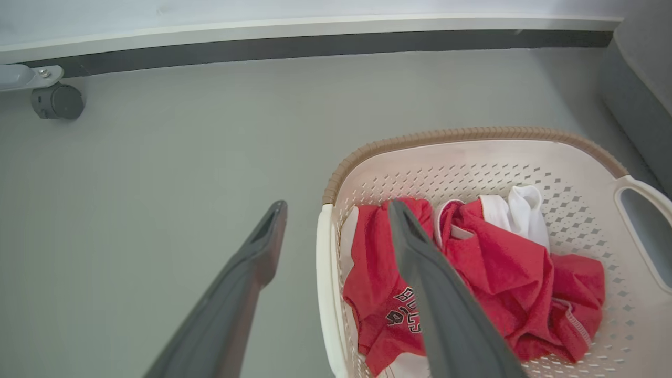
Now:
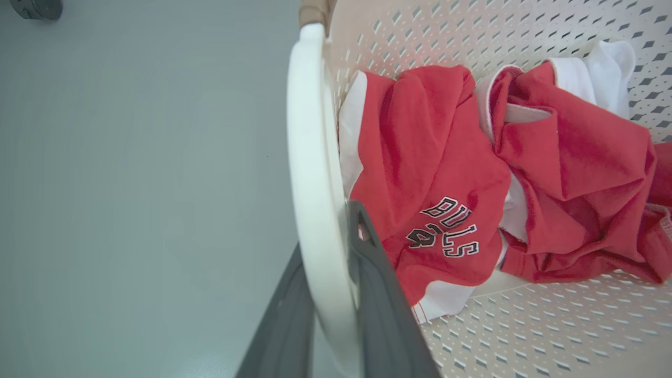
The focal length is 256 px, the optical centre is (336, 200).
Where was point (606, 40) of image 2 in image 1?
[518, 184]
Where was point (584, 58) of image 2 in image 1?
[506, 194]
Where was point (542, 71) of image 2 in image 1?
[473, 205]
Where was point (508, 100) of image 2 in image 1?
[453, 222]
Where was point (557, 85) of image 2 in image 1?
[483, 214]
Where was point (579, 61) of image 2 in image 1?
[499, 198]
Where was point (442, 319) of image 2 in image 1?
out of view
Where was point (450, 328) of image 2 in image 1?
out of view
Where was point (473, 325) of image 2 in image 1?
out of view
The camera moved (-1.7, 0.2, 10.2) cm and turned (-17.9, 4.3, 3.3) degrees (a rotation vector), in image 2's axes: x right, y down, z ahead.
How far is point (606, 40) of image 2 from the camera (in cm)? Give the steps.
In image 1: (518, 184)
Lens distortion: too large to triangulate
Estimated depth ≈ 17.5 cm
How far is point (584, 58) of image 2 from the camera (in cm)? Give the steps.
In image 1: (506, 194)
Lens distortion: too large to triangulate
Estimated depth ≈ 18.1 cm
